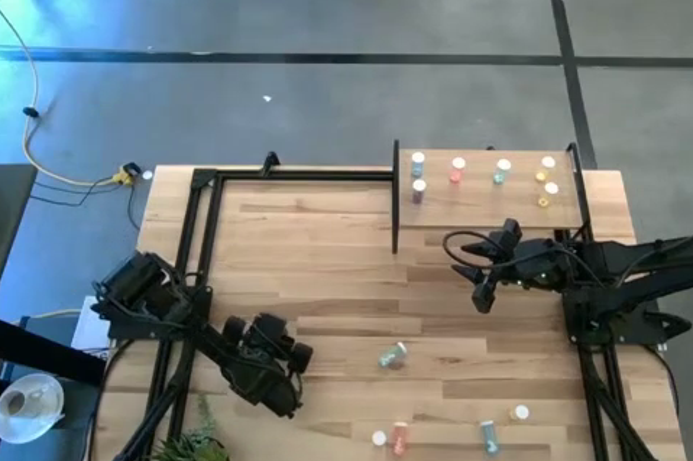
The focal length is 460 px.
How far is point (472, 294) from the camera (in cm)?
79.5
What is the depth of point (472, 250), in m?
0.894
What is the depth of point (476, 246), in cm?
87.7
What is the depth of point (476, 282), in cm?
80.5
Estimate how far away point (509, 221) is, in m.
0.856
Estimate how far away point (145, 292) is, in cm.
66.3
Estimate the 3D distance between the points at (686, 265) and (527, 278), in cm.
23.8
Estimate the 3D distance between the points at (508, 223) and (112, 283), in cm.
65.9
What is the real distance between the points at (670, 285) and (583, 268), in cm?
20.9
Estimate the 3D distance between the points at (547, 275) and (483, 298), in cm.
11.8
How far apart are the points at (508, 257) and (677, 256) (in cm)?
25.1
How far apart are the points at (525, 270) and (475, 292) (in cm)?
9.3
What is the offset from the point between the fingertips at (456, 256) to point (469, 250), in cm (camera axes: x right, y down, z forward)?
2.6, -1.1, 0.1
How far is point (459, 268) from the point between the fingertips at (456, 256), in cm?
3.6
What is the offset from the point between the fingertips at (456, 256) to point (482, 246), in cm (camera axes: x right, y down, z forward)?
4.5, -2.0, -2.6
